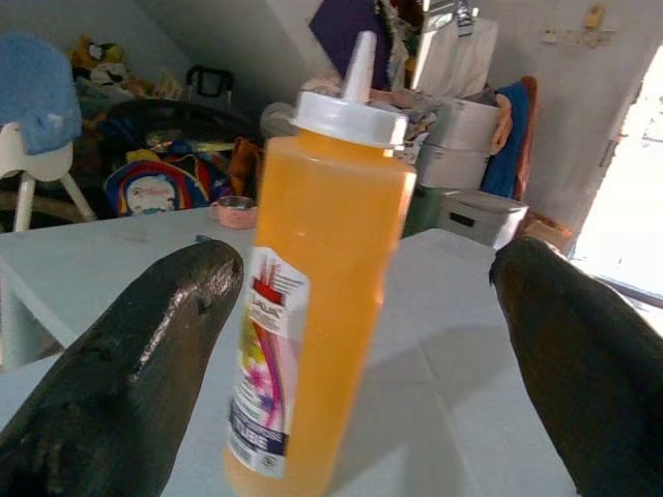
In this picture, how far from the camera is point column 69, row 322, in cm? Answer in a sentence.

From the lens, point column 69, row 322 is about 68.7 cm away.

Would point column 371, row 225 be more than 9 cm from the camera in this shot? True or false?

True.

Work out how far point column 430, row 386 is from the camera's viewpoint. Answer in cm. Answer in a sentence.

Looking through the camera, point column 430, row 386 is about 29.6 cm away.

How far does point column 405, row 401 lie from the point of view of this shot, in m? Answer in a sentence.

From where the picture was taken, point column 405, row 401 is about 0.277 m away.

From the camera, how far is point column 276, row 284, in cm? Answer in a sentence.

Point column 276, row 284 lies at roughly 15.6 cm from the camera.

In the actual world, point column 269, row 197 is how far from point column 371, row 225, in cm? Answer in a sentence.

The vector from point column 269, row 197 to point column 371, row 225 has a length of 3.9 cm.

